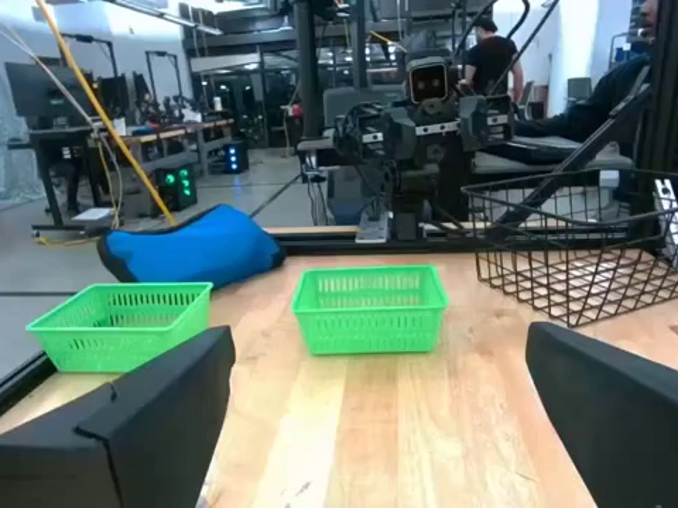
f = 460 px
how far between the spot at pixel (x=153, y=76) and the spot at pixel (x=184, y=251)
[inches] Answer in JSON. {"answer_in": 204.0}
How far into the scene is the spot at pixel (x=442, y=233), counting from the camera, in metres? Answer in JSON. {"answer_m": 0.786}
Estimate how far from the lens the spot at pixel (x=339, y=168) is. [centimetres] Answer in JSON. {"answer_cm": 127.5}
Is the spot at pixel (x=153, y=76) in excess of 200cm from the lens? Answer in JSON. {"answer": true}
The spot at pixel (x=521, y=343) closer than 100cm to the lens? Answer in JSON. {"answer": true}
